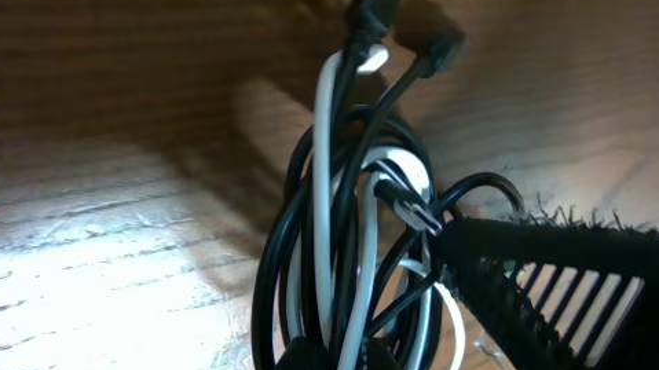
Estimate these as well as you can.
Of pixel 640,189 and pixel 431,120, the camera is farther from pixel 640,189.
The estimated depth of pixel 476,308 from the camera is 12.4 centimetres.
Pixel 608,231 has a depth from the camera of 10.6 centimetres.
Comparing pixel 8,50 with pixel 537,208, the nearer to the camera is pixel 8,50.
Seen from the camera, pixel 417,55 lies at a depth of 14.9 centimetres.
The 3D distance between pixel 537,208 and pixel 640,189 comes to 10.0 centimetres.
